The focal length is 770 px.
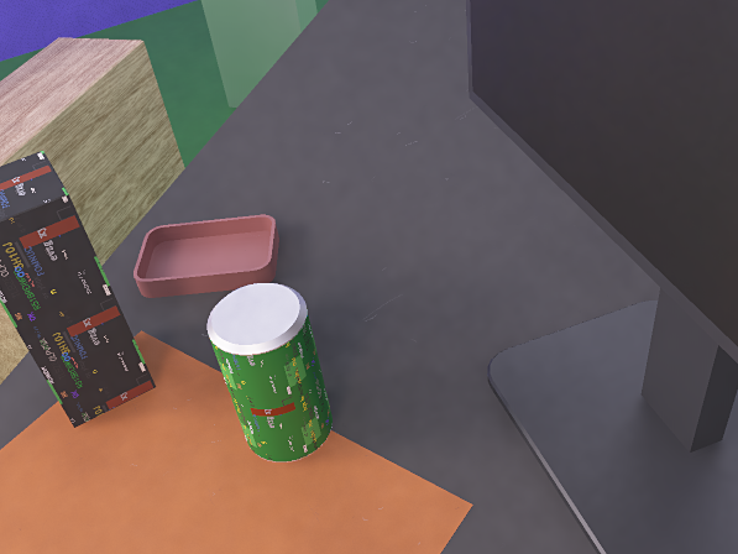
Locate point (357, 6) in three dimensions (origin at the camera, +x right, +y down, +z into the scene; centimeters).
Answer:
(-1.7, -40.7, 117.0)

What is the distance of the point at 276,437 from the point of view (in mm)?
534

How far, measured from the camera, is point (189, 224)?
76.1 centimetres

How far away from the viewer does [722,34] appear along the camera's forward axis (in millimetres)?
354

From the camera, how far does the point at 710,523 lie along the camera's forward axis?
477mm

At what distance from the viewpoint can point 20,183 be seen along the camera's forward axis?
51.8 cm

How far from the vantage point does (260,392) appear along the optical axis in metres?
0.503

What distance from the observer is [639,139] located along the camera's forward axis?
1.450 ft

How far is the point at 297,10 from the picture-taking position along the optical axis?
2.626m

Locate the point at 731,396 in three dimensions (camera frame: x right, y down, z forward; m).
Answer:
(0.228, 0.075, 0.488)

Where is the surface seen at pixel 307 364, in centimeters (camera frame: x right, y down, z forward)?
(-4.1, 5.8, 51.0)

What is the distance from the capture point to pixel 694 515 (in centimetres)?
48.2
